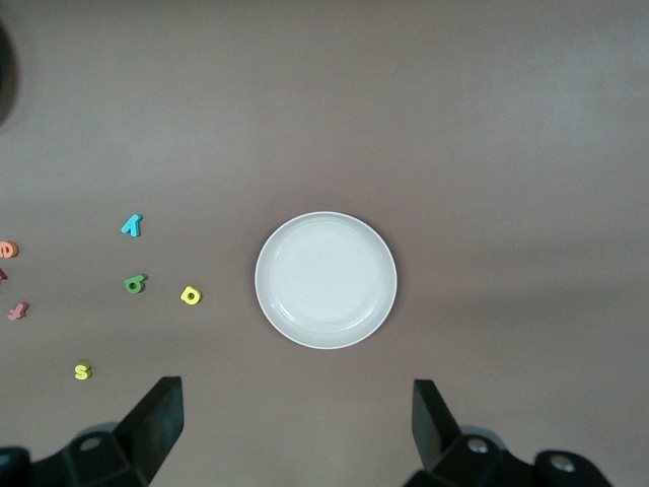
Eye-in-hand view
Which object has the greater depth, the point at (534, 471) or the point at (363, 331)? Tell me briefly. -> Looks like the point at (363, 331).
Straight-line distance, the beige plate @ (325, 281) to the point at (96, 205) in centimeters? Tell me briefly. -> Roughly 35.4 centimetres.
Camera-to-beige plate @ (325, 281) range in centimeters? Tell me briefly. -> The depth is 56.9 centimetres.
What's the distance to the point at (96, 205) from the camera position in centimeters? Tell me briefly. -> 57.4 centimetres, roughly.
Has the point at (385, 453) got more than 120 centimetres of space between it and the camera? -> nope
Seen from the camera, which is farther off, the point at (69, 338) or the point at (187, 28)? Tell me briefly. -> The point at (69, 338) is more distant.
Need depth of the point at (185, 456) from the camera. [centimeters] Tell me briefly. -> It's roughly 63.7 centimetres from the lens.
